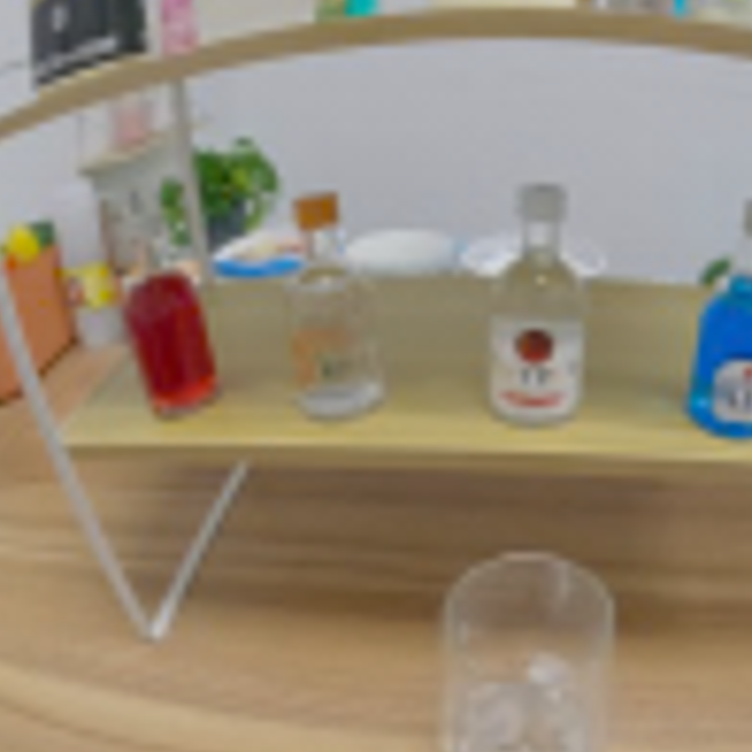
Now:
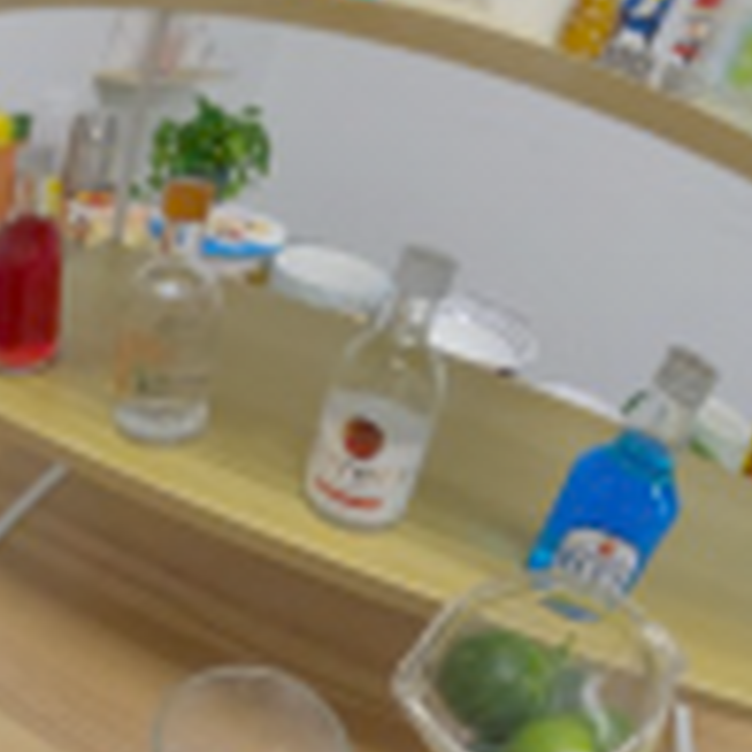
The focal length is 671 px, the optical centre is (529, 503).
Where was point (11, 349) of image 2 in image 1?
[176, 392]
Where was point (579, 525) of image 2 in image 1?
[723, 361]
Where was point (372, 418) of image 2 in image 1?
[538, 327]
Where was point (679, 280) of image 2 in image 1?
[695, 155]
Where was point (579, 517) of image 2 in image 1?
[721, 355]
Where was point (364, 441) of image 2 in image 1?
[537, 347]
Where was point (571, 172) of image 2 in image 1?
[558, 90]
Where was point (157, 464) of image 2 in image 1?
[359, 431]
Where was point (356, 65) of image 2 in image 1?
[316, 66]
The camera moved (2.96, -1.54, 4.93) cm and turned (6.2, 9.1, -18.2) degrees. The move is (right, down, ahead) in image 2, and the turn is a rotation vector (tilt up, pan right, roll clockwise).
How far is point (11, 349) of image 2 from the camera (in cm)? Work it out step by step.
Same point in image 1: (176, 392)
Lens distortion: too large to triangulate
Depth by eye ≈ 21.3 cm
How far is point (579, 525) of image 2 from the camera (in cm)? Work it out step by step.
Same point in image 1: (723, 361)
Lens distortion: too large to triangulate
Depth by eye ≈ 22.4 cm
